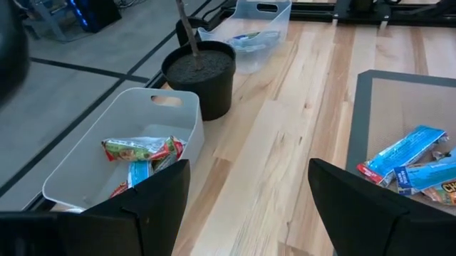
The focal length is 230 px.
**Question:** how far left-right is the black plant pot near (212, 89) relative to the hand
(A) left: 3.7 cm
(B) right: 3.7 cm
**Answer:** (A) left: 3.7 cm

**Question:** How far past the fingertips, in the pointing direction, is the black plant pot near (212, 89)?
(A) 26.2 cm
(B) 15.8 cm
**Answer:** (A) 26.2 cm

